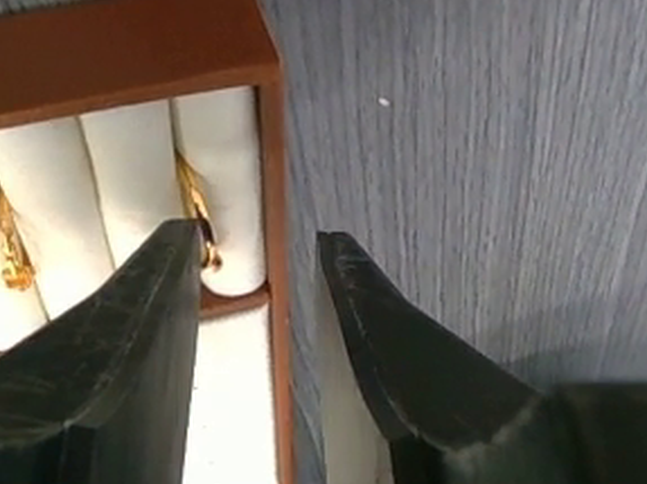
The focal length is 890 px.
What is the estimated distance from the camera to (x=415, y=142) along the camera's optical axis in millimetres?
186

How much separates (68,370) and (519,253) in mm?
164

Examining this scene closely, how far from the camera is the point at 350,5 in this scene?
0.499ft

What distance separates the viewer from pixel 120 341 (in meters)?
0.09

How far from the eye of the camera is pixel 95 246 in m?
0.15

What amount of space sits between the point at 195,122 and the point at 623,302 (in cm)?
17.7

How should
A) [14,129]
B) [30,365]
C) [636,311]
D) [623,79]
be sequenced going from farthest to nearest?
1. [636,311]
2. [623,79]
3. [14,129]
4. [30,365]

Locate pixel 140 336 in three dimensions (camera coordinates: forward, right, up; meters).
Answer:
(0.095, -0.020, -0.010)

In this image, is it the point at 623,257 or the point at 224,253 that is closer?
the point at 224,253

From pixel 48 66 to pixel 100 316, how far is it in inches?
1.75

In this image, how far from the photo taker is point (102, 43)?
0.13 m

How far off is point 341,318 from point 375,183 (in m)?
0.09

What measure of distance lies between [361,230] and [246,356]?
4.0 cm

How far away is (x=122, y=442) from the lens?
0.08m

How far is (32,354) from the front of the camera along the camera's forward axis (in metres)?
0.09

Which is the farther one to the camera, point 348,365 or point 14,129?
point 14,129

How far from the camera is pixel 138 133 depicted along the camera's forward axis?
0.13 meters

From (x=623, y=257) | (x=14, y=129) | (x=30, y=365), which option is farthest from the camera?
(x=623, y=257)

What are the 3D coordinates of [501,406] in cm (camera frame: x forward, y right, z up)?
(7.8, 1.5, -1.4)

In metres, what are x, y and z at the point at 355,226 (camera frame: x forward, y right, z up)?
(0.202, 0.007, 0.004)

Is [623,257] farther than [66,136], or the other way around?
[623,257]

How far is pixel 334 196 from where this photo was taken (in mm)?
192

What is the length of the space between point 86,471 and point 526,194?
166 millimetres
